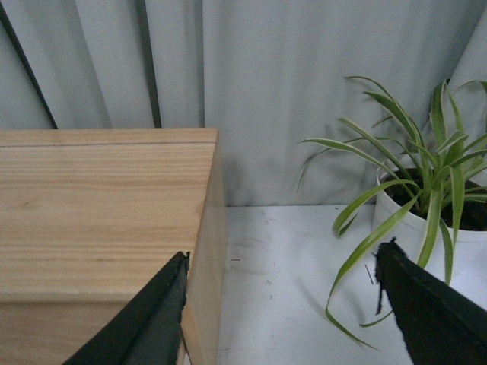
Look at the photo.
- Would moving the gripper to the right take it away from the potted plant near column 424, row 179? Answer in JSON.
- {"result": false}
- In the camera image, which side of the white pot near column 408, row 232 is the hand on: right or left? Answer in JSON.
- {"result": "left"}
